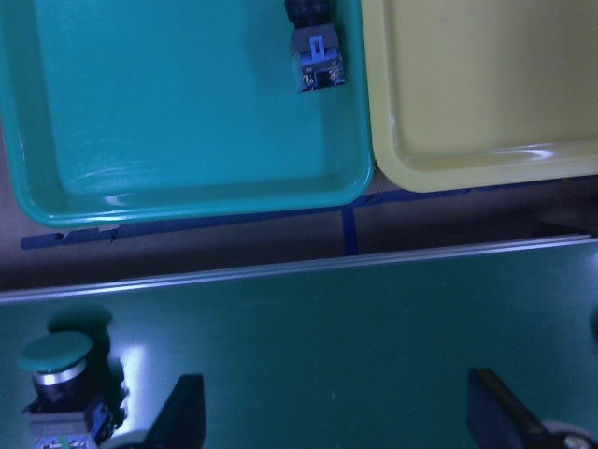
Q: How far do the fingertips need to slide left or right to match up with the green-capped button?
A: 0.16 meters to the left.
Q: After a 0.05 meters push forward along its pointing axis, is the end effector still shy of the green-capped button? (yes/no)
A: Yes.
